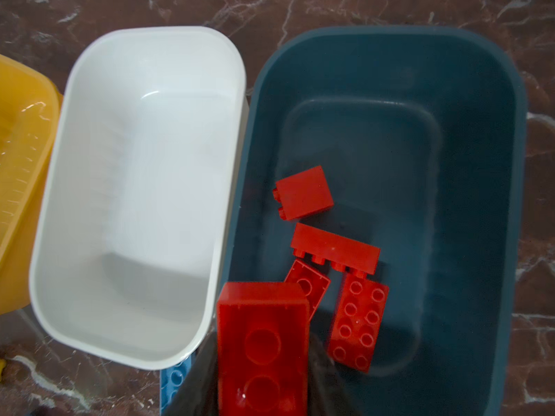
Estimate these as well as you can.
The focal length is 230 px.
What's the range from the camera to the spot at pixel (291, 368)?
Options: 0.125 m | 0.079 m | 0.314 m | 0.198 m
0.079 m
is the camera less than 0.04 m away from the red brick at (261, 346)
Options: Yes | No
No
The red brick at (261, 346) and the spot at pixel (153, 398): distance?
Options: 0.597 m | 0.227 m | 0.368 m
0.227 m
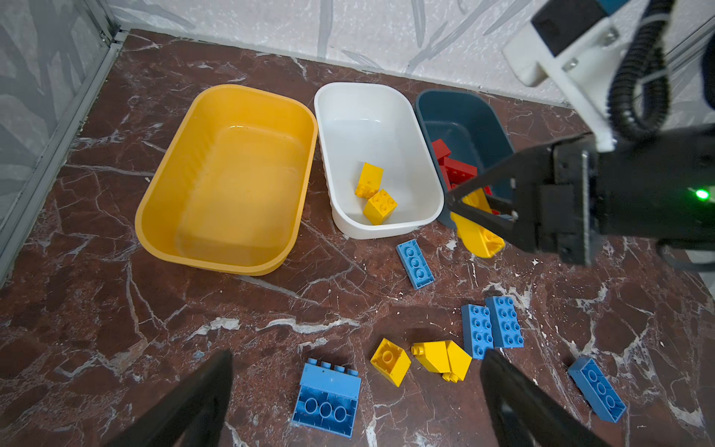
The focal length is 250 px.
What's the range from the camera to the yellow tub at (232, 177)?
Options: 0.363 m | 0.108 m | 0.198 m | 0.059 m
0.363 m
is the camera less than 0.04 m away from the spot at pixel (492, 414)
Options: No | Yes
No
The blue block at (327, 402) and the spot at pixel (334, 239): distance?
Options: 0.125 m | 0.185 m
0.185 m
